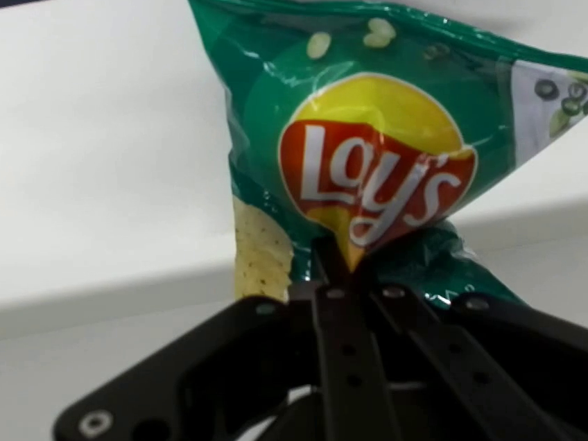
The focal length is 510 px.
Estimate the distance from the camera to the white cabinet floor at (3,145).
roughly 206 mm
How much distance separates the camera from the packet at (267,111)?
roughly 144 mm
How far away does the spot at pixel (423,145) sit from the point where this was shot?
roughly 139 mm
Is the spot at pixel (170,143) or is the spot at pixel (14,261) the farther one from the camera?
the spot at pixel (14,261)
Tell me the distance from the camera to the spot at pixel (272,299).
roughly 123 mm
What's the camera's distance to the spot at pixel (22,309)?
roughly 370 mm
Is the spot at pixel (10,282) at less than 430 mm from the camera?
yes
